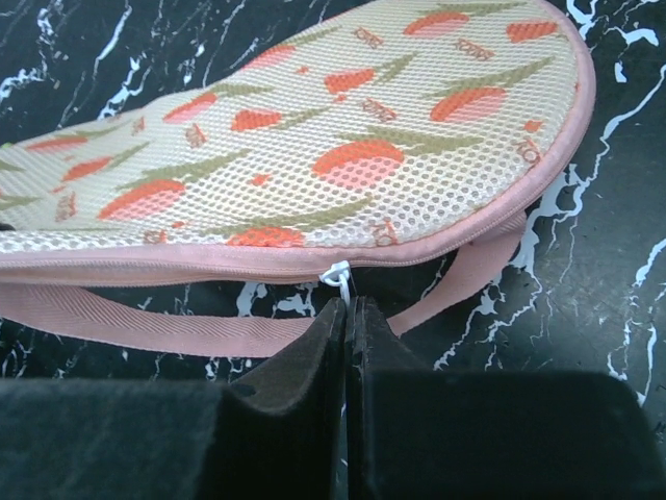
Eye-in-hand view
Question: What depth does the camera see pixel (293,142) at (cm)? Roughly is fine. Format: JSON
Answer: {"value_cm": 18}

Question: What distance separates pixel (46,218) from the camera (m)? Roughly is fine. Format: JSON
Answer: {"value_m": 0.18}

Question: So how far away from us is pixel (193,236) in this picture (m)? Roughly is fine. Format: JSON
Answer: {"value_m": 0.15}

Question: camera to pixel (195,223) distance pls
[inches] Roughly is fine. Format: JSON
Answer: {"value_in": 6}

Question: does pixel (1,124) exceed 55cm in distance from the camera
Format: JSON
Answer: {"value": false}

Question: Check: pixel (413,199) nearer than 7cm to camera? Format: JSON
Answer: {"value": false}

